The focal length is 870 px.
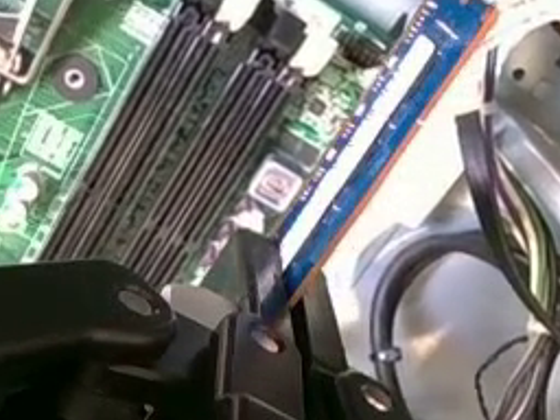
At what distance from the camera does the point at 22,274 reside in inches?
3.99

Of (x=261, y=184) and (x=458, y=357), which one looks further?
(x=458, y=357)

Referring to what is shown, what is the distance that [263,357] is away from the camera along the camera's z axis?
11.8cm

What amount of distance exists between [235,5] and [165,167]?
48 mm

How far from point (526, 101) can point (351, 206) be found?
11.1cm

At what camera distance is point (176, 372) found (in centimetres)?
10.8

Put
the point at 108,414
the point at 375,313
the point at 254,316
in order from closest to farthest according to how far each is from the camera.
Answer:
the point at 108,414, the point at 254,316, the point at 375,313

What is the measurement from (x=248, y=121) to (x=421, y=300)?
0.276 feet

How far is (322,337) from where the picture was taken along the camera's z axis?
13.6cm

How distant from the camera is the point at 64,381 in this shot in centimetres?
9.8

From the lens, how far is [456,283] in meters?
0.266

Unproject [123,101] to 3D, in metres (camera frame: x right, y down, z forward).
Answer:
(-0.040, -0.027, 0.221)

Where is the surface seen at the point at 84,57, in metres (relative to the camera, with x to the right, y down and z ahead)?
(-0.049, -0.038, 0.221)

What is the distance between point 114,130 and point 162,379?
0.420 feet

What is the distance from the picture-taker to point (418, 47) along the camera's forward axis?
0.134m

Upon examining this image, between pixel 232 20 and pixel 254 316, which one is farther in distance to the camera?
pixel 232 20

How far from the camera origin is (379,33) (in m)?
0.226

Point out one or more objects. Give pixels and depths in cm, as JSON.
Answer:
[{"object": "ram", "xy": [375, 156], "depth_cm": 13.9}]
